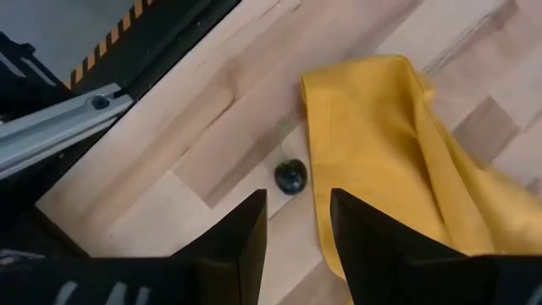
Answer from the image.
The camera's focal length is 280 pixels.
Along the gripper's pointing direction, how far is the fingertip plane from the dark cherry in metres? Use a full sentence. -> In the gripper's forward direction, the gap from the tips to the dark cherry measures 0.080 metres.
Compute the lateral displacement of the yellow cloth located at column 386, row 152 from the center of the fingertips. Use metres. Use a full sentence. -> The lateral shift required before the jaws line up with the yellow cloth is 0.065 metres right.
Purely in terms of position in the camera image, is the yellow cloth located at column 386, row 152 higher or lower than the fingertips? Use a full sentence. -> The yellow cloth located at column 386, row 152 is higher in the camera image.
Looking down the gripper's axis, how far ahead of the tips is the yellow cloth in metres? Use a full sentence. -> In the gripper's forward direction, the gap from the tips to the yellow cloth measures 0.083 metres.
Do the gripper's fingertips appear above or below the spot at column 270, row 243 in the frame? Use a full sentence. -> In the frame, the gripper's fingertips are above the spot at column 270, row 243.
